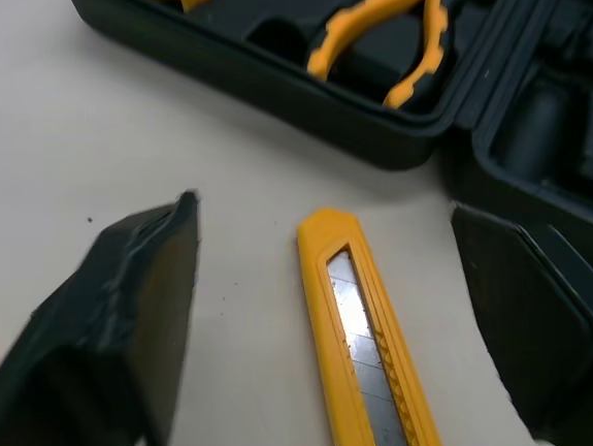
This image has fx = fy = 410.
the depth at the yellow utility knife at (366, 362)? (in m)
0.120
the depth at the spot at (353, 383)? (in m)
0.116
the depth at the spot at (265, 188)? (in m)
0.161
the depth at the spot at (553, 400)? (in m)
0.064
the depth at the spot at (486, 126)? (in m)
0.145
